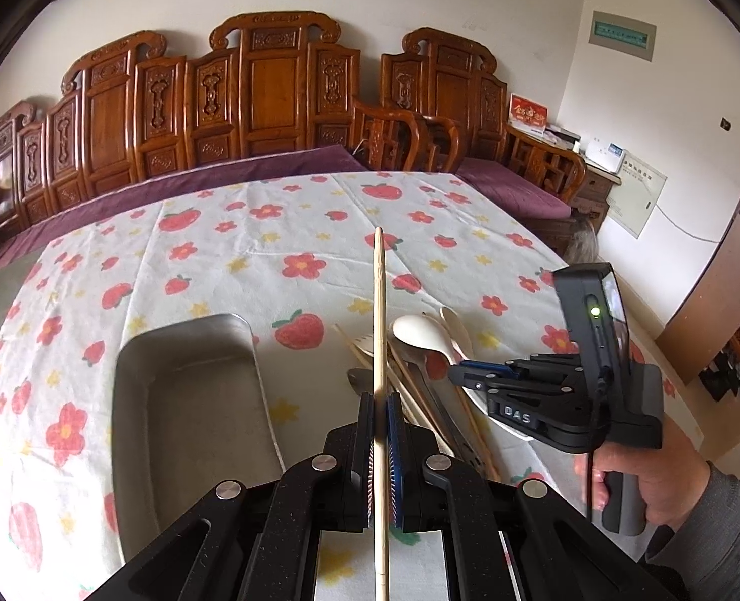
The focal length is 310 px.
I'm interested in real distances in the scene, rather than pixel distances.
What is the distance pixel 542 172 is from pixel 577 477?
4.551 feet

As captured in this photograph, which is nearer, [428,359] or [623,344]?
[623,344]

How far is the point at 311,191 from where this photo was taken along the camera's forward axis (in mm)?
554

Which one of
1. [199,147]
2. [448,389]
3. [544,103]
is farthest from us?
[544,103]

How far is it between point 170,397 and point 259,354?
0.10 metres

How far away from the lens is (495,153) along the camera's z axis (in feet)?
4.62

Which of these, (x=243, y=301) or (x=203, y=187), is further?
(x=203, y=187)

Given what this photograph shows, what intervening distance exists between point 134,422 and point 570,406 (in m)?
0.31

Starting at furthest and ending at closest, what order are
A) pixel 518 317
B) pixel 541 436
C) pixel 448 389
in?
1. pixel 518 317
2. pixel 448 389
3. pixel 541 436

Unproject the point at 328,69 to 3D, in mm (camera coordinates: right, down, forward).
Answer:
(-176, -939, 987)

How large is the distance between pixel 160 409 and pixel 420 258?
1.174 ft

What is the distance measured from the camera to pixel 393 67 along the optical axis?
106.4 centimetres

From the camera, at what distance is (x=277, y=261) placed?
0.38m

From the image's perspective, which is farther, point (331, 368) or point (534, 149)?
point (534, 149)

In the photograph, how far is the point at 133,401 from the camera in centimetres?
18.9

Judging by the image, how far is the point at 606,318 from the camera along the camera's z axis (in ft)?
0.41

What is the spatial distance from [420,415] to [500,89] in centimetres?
169.5

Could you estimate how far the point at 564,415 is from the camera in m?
0.14

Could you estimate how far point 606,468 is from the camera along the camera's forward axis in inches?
4.93

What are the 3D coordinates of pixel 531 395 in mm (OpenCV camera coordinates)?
(107, 61, 177)

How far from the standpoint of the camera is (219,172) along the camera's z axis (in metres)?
0.92

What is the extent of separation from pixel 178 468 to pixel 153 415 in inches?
2.23

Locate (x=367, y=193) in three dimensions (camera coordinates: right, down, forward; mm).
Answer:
(-6, -204, 565)
